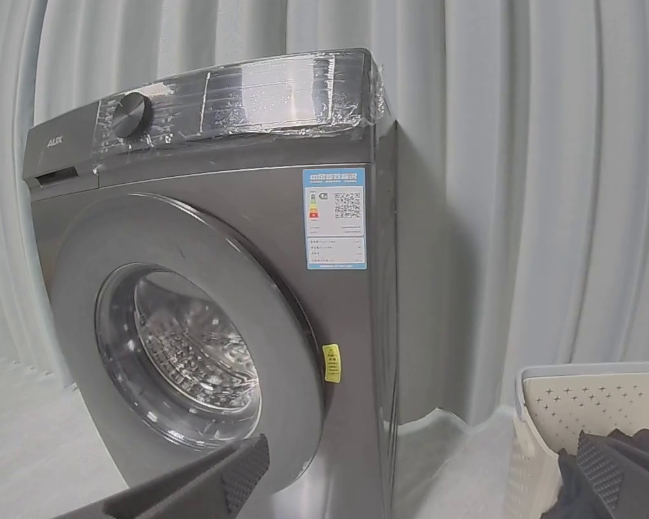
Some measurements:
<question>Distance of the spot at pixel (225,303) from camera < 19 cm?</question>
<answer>no</answer>
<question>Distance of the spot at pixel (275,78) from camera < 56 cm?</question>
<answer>yes</answer>
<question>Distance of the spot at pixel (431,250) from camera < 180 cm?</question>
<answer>yes</answer>
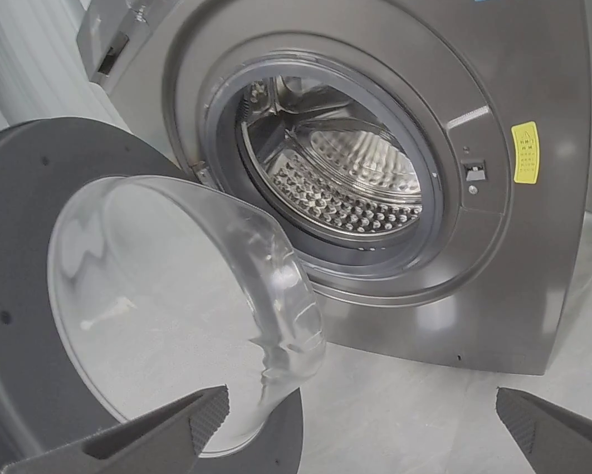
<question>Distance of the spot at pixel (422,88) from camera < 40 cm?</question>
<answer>yes</answer>
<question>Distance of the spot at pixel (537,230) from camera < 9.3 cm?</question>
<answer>no</answer>
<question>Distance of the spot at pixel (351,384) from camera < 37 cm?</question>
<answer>no</answer>
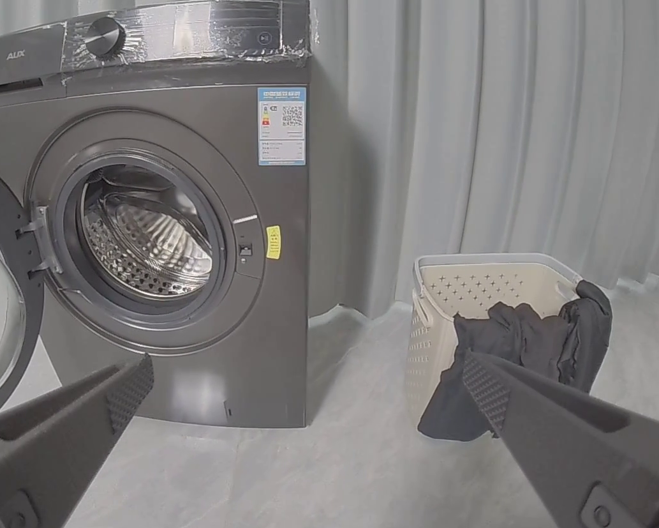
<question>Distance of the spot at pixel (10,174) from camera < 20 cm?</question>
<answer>no</answer>
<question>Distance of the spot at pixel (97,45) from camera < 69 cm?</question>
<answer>yes</answer>
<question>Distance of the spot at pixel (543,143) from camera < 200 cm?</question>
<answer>yes</answer>
